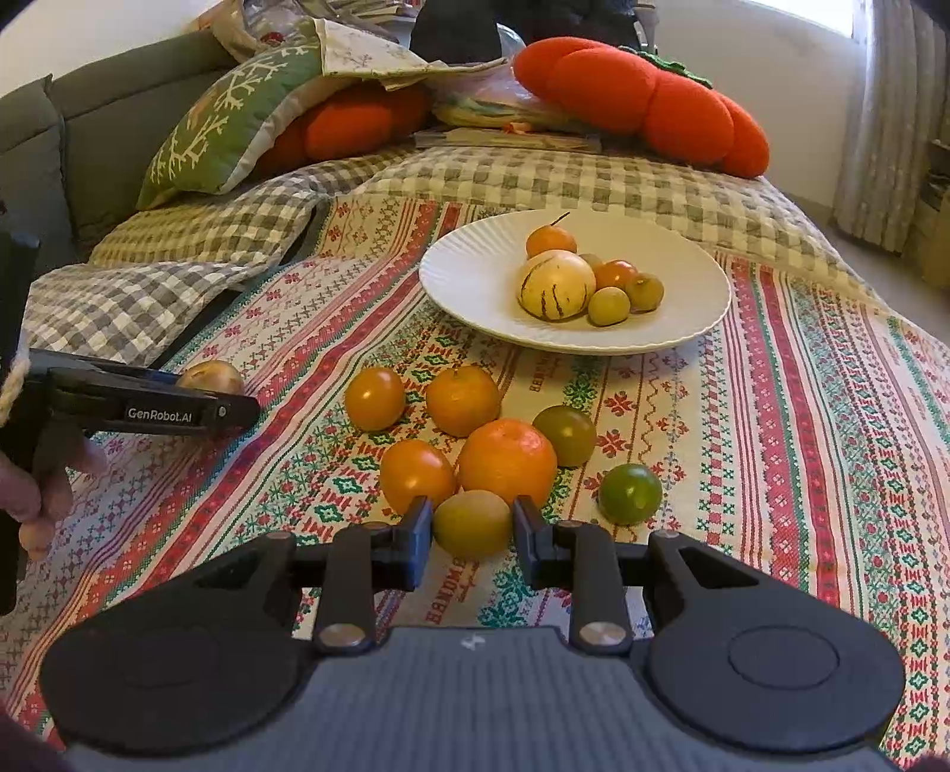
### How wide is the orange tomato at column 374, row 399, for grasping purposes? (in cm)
3.3

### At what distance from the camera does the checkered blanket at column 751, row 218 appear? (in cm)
33.8

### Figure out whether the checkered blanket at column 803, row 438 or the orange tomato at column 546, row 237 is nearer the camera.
checkered blanket

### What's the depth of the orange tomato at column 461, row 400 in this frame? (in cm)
21.9

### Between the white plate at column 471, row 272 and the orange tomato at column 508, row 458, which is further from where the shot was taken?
white plate

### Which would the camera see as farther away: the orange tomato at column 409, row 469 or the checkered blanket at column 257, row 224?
checkered blanket

